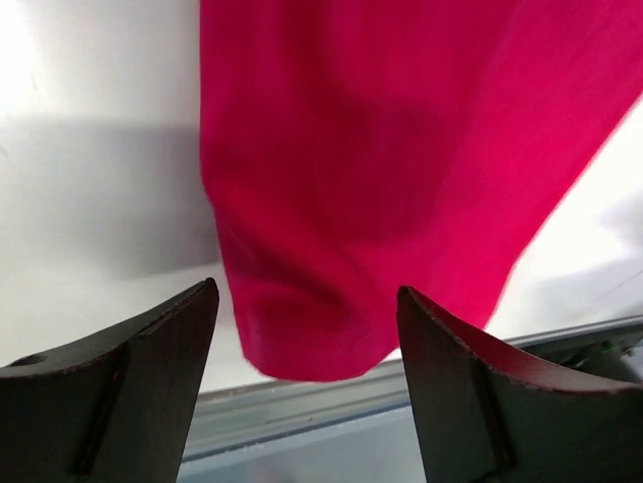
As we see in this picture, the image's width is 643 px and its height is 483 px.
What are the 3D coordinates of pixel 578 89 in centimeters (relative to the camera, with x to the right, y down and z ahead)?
(10.9, -6.4, 16.7)

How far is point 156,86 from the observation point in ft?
0.369

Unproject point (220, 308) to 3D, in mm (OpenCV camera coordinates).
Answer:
(-46, 31, 182)

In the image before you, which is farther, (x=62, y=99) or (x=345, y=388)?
(x=345, y=388)

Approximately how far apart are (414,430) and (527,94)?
34.5 centimetres

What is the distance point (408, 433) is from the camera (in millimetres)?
397

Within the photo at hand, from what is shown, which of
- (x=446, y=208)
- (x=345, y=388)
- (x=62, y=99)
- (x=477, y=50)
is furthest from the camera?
(x=345, y=388)

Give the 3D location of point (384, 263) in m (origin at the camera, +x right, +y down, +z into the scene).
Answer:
(0.030, 0.011, 0.192)

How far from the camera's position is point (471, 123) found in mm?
157

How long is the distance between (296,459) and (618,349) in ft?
1.135

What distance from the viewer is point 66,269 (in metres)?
0.141

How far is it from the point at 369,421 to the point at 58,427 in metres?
0.311

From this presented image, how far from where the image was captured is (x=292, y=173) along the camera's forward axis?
0.143 m

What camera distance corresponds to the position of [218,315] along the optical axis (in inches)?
7.27

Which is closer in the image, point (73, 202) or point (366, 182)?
point (73, 202)

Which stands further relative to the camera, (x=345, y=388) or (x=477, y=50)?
(x=345, y=388)

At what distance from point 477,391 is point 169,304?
8.6 centimetres

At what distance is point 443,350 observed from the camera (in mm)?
93

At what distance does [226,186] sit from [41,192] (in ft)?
0.182

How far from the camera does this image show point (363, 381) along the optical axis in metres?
0.285

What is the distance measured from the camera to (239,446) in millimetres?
281

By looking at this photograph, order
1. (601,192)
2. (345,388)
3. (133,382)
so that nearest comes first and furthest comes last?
(133,382) → (601,192) → (345,388)

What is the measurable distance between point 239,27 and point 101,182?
0.064m
